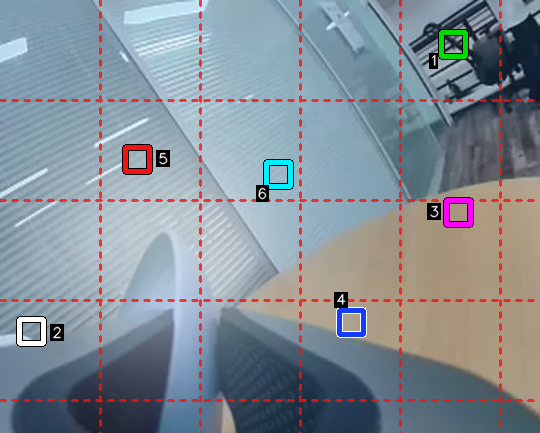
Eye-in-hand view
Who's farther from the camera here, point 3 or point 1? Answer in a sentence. Point 1 is farther.
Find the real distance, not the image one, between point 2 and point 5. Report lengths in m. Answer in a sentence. I get 0.561 m.
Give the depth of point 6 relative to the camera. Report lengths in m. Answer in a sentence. It's about 1.087 m away.
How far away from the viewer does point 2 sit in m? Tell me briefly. 0.507 m or so.
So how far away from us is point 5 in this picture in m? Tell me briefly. About 0.752 m.
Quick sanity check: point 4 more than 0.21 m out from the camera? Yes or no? Yes
